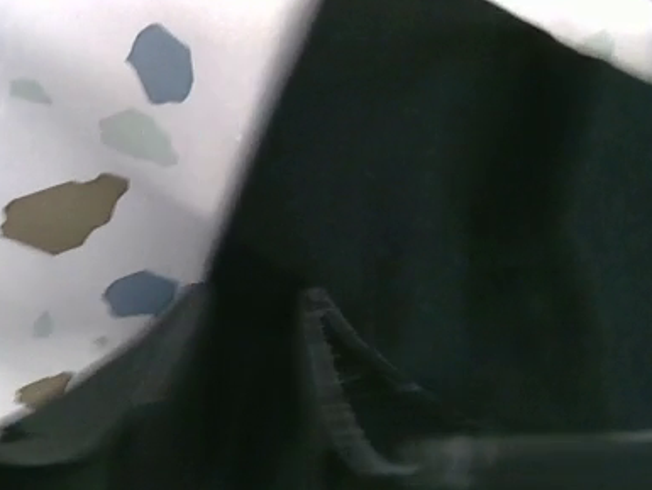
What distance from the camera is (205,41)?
12.6 cm

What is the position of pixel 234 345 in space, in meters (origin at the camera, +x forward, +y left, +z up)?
(0.153, 0.021, -0.023)

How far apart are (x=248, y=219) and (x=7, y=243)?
0.163 ft

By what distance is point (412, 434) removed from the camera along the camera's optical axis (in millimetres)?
73

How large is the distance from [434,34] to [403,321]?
0.219ft

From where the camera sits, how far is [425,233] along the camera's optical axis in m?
0.15

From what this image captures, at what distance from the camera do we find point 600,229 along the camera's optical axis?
163 millimetres

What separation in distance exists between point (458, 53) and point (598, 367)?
0.09 m

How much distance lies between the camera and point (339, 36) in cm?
13.3

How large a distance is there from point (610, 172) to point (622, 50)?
3.0cm

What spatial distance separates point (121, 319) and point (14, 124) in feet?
0.16

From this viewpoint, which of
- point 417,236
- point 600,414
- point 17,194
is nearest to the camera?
point 17,194

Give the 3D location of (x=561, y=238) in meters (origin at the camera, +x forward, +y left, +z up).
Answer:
(0.161, -0.056, 0.002)

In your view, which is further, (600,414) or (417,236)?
(600,414)

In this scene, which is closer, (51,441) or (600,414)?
(51,441)

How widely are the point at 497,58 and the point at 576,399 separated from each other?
3.70 inches

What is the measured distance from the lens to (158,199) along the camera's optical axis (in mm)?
137

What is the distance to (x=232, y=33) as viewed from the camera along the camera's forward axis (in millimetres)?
127

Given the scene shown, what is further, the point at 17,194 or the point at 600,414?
the point at 600,414

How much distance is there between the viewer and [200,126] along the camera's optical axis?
133 mm

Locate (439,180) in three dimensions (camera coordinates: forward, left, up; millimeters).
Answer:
(150, -25, 15)

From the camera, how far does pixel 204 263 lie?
0.15 metres

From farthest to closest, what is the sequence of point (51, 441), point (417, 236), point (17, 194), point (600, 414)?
point (600, 414) → point (417, 236) → point (17, 194) → point (51, 441)
